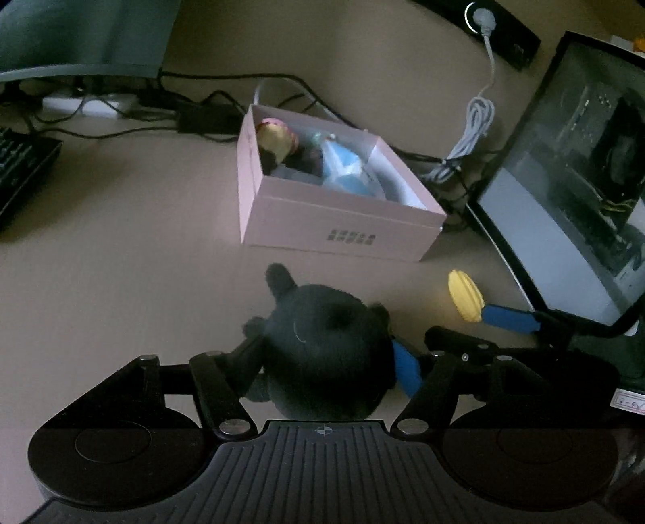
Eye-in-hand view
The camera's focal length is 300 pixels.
**What's the z-distance of the pink box at (x=339, y=226) from the camera, in metres? Reply in plain English.**
Depth: 0.266 m.

**What distance is the dark plush toy at (x=323, y=351) from the camera at, in metres? Reply in plain English.**
It's about 0.125 m away.

**What's the depth of the spot at pixel (x=318, y=129) in this frame, in metres? Reply in plain English.**
It's 0.379 m away.

**What's the distance from my viewpoint to the counter at (x=121, y=242), in metres? Reply in plain English.**
0.206 m.

